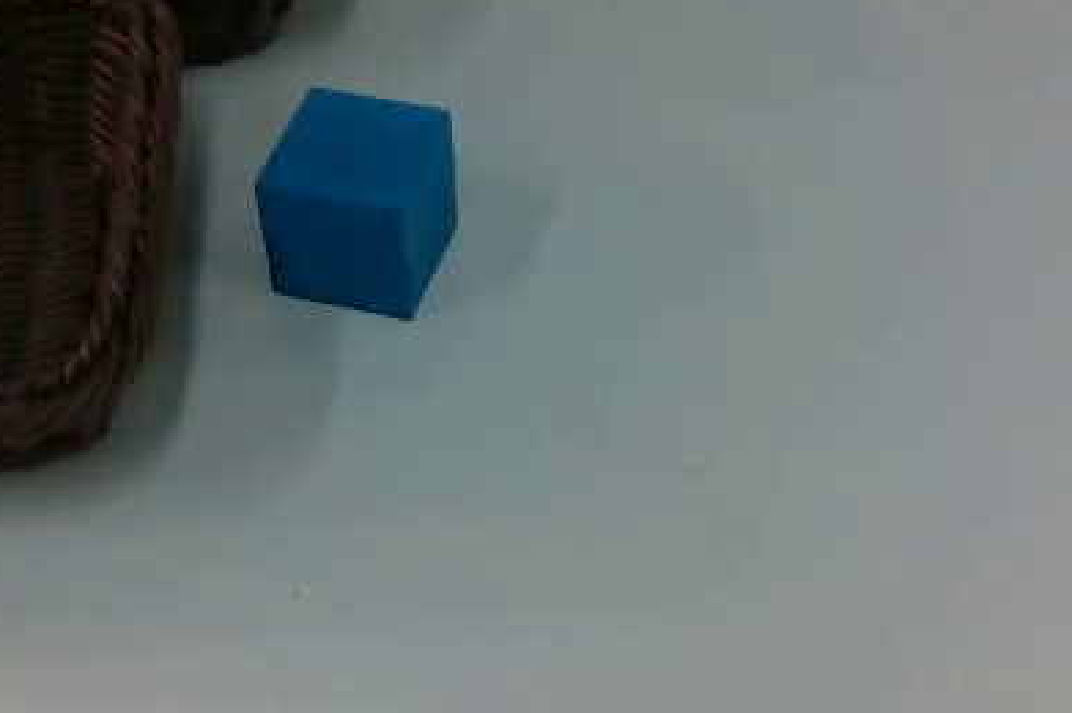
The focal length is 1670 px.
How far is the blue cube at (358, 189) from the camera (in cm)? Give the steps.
Actual size ≈ 6.7 cm
Edge pixels: (339, 306), (373, 98)
Size in the image = √((373 - 339)² + (306 - 98)²) = 211 px
Distance from the camera = focal length · actual size / size in the image = 1670 · 6.7 / 211 = 53.0 cm
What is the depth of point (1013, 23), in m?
0.616
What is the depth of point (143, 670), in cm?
46.1
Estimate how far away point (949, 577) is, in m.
0.463
